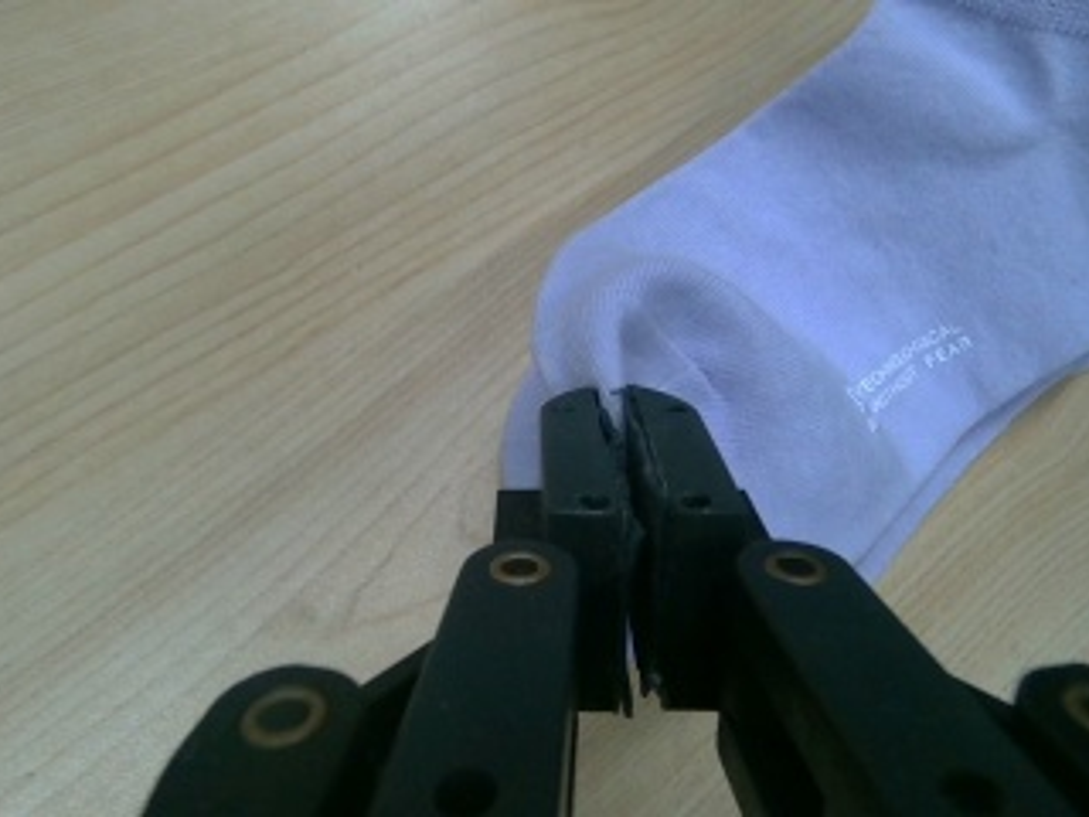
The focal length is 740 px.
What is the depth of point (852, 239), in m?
0.169
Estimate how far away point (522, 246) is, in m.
0.181
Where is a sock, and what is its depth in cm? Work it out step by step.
Position in the image: (951, 222)
Edge pixels: (753, 119), (1016, 413)
Size in pixels = √((1016 - 753)² + (413 - 119)²) = 394 px
True size ≈ 9.3 cm
Depth = focal length × true size / size in pixels = 740 × 9.3 / 394 = 17.5 cm
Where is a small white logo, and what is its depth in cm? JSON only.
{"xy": [937, 348], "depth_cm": 16.5}
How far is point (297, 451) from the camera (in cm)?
15.5
